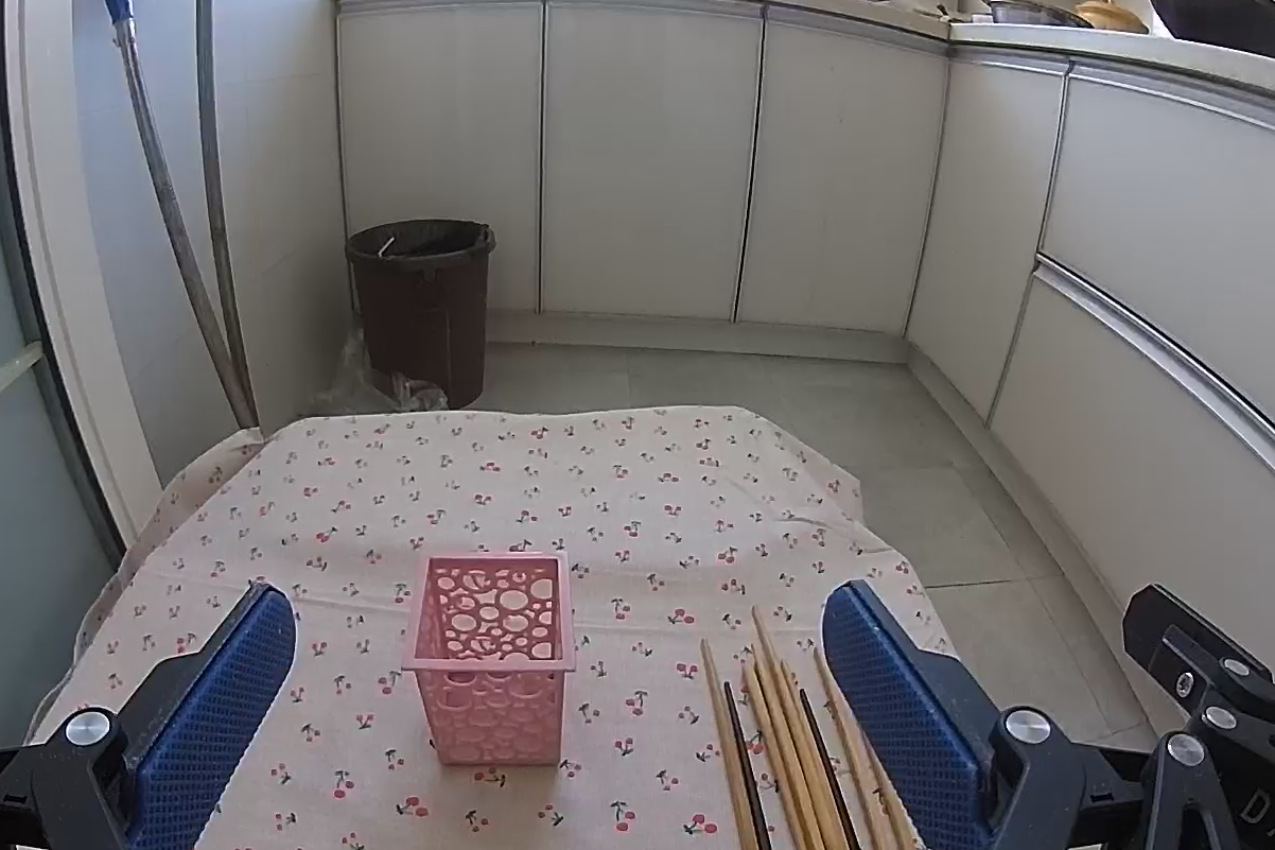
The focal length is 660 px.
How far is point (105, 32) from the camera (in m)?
0.449
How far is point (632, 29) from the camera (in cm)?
103.5
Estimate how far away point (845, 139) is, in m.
1.107
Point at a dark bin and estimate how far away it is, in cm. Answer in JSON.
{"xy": [423, 307], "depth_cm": 103.2}
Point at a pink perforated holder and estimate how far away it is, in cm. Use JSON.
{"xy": [498, 673], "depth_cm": 27.4}
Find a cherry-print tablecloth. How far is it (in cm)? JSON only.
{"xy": [519, 492], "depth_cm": 52.9}
